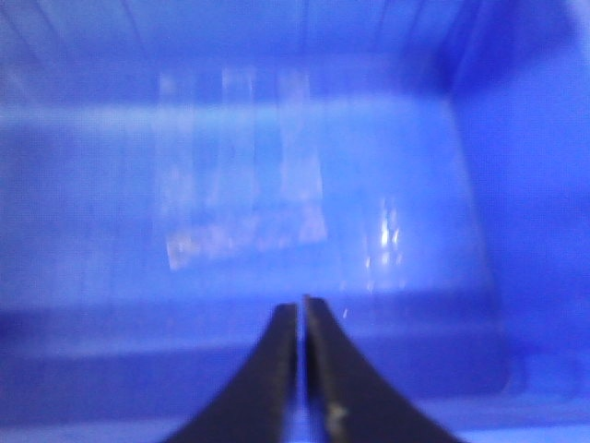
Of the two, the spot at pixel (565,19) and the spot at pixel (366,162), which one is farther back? It's the spot at pixel (366,162).
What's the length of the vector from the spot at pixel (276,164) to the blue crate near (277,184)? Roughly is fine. Somewhere around 2cm.
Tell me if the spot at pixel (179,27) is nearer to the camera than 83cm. yes
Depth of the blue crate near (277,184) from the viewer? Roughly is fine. It's about 36cm away.
